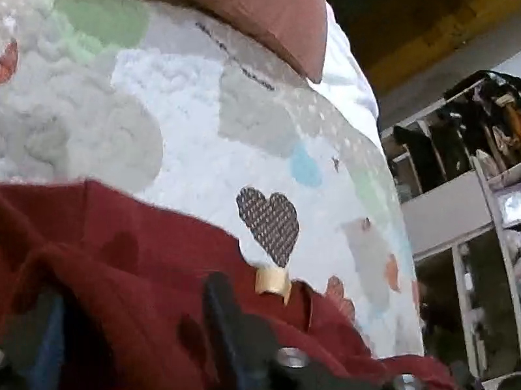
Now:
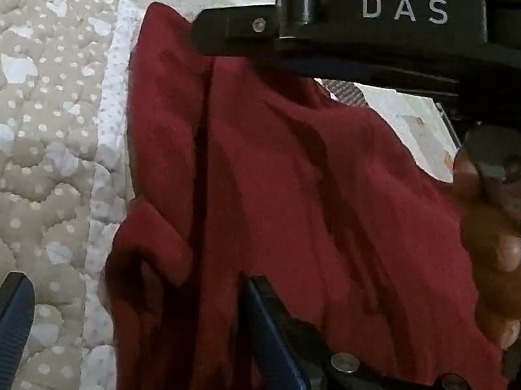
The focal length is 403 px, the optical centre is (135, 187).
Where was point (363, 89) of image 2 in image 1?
[296, 203]
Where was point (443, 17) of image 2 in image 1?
moved
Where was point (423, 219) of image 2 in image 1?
out of view
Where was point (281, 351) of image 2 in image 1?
on the gripper
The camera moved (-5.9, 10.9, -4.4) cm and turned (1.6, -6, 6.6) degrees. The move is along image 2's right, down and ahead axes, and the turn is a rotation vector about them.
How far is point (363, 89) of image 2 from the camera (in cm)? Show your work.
Same point in image 1: (296, 203)
Lens distortion: too large to triangulate
Depth ≈ 37.5 cm
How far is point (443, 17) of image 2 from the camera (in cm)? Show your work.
Same point in image 1: it moved, so can't triangulate
Depth ≈ 6.0 cm
